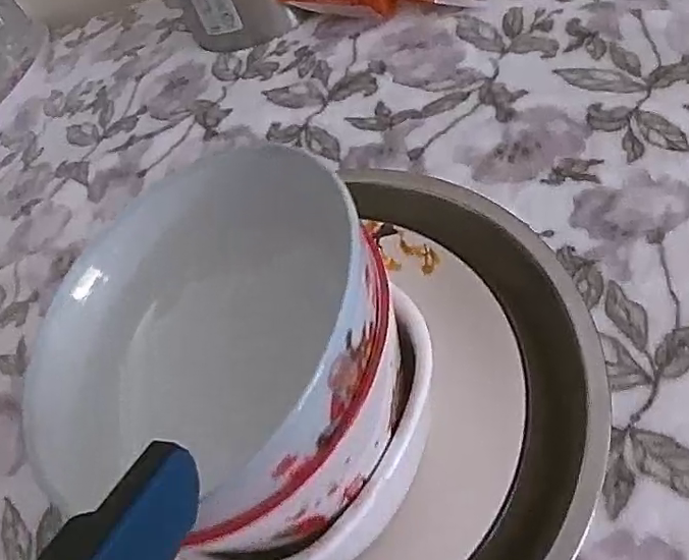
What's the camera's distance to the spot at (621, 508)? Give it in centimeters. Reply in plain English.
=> Relative to the camera, the spot at (621, 508) sits at a depth of 22.3 cm.
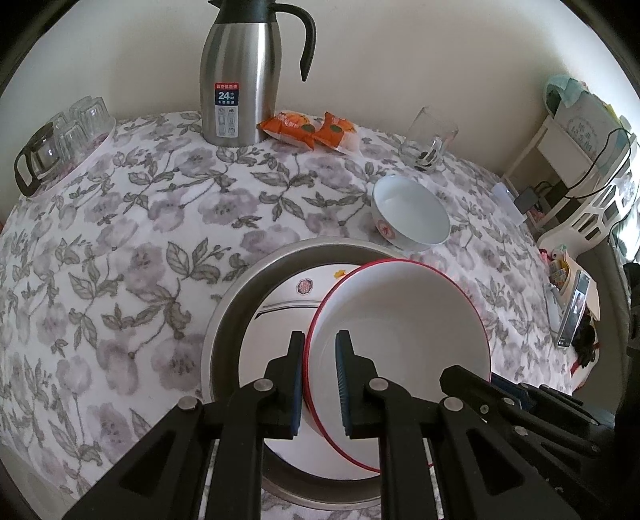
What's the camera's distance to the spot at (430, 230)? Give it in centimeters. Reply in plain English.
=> Relative to the camera, the spot at (430, 230) sits at a depth of 30.2 cm.
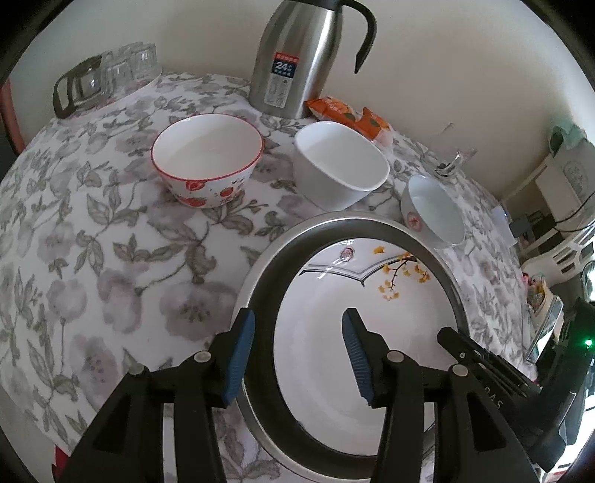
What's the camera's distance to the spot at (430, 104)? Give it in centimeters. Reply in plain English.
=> Relative to the camera, the spot at (430, 104) sits at a depth of 38.9 cm.
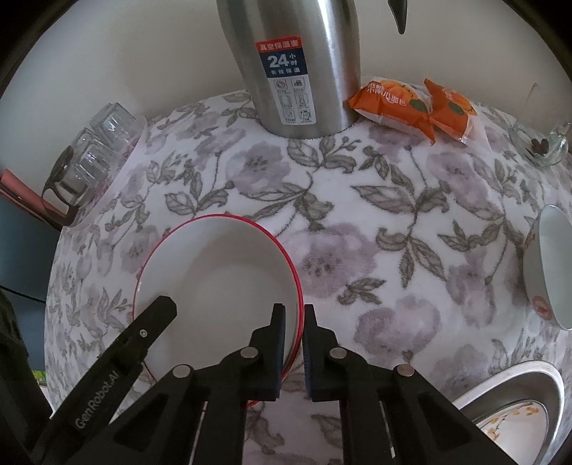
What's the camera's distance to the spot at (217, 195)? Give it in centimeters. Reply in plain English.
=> Relative to the camera, the spot at (217, 195) sits at a depth of 21.0 cm.
